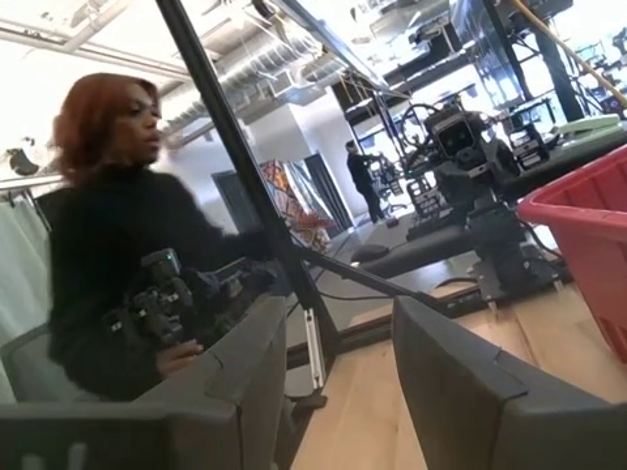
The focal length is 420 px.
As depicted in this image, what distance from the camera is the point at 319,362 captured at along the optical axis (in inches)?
30.43

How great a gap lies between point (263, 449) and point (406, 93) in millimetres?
6555

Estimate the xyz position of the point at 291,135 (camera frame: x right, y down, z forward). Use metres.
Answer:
(-0.332, -1.514, 6.386)

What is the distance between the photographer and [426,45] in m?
6.144

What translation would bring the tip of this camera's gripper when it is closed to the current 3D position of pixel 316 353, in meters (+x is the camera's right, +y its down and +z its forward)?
(-0.003, 0.201, 0.674)

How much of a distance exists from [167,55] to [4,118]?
1.825 metres

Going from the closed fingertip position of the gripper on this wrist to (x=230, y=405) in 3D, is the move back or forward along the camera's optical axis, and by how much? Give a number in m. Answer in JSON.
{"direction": "back", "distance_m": 0.054}

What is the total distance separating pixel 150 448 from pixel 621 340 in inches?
21.17

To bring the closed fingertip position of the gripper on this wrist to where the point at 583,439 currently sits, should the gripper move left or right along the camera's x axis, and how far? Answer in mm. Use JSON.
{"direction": "right", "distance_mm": 21}

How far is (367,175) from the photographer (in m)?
5.525

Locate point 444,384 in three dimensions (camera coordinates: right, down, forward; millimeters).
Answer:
(24, 27, 76)

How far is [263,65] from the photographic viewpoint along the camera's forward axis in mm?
5472

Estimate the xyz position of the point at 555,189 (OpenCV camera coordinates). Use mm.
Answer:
(282, -52, 493)

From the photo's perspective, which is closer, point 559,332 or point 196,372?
point 196,372

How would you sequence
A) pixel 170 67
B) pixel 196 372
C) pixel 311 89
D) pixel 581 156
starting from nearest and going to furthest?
pixel 196 372 → pixel 581 156 → pixel 170 67 → pixel 311 89

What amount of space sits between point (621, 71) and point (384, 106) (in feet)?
9.654

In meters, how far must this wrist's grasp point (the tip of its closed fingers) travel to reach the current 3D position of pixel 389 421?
0.514

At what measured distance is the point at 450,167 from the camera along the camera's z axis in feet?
1.929

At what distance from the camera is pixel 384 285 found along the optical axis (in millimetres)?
788

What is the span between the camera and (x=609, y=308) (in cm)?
43.2

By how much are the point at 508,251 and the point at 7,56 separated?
14.663 feet

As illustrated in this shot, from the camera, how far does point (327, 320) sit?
0.838 meters

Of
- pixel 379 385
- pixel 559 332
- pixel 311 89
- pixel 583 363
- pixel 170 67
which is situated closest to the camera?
pixel 583 363

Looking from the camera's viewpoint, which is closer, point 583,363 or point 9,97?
point 583,363

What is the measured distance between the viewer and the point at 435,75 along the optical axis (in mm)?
5985

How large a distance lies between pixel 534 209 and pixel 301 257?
451 millimetres

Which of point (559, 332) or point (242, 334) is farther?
point (559, 332)
